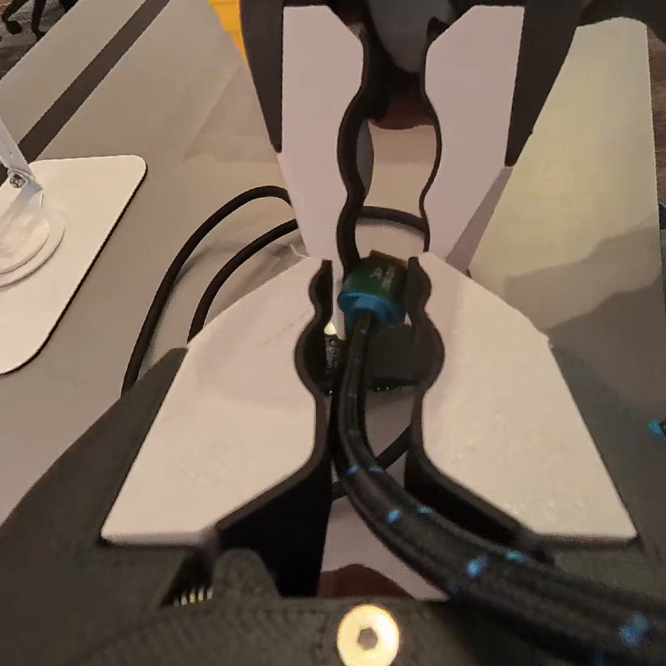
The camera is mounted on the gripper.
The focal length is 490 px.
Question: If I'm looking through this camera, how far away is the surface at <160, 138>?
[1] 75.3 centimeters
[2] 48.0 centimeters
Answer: [2]

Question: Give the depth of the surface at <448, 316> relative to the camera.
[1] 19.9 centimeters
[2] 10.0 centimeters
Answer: [2]

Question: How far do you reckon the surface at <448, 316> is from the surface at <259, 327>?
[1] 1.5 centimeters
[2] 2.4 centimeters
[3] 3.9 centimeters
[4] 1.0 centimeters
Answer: [3]

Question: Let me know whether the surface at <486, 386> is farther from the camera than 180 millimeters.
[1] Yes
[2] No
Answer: [2]

